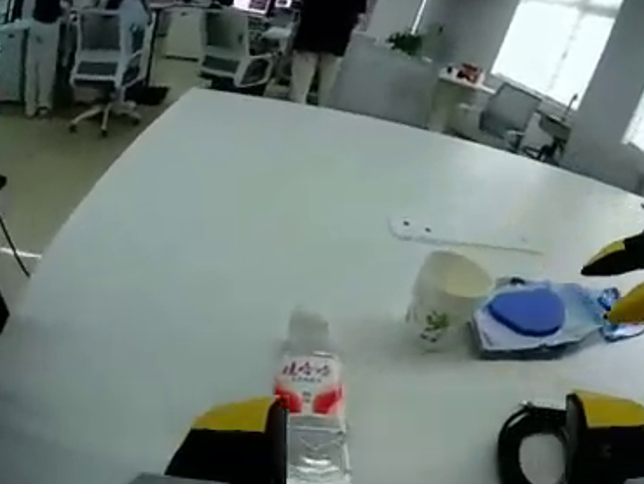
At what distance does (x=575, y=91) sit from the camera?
266.2 cm

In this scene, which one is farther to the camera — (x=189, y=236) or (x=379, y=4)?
(x=379, y=4)

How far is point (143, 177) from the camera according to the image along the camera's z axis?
508mm

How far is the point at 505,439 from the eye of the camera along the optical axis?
24.8cm

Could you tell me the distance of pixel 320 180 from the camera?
1.989 feet

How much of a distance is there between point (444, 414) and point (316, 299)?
0.557ft

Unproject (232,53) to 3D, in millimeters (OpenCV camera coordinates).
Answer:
(-748, -1366, 2457)

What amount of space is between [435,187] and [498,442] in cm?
52.4

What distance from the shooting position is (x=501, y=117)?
109.09 inches

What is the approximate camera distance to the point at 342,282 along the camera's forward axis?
1.345 ft

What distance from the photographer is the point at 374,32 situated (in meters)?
5.09

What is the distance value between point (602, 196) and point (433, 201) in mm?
865

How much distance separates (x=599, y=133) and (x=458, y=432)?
10.277 feet

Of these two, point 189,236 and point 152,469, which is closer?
point 152,469

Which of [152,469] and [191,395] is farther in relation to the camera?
[191,395]

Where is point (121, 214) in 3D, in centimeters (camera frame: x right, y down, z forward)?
(-26.7, -3.4, 42.8)

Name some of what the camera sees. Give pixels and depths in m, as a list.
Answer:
- red label (311, 385): 0.230 m
- white round desk (208, 224): 0.448 m

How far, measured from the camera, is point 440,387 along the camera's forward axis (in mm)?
306
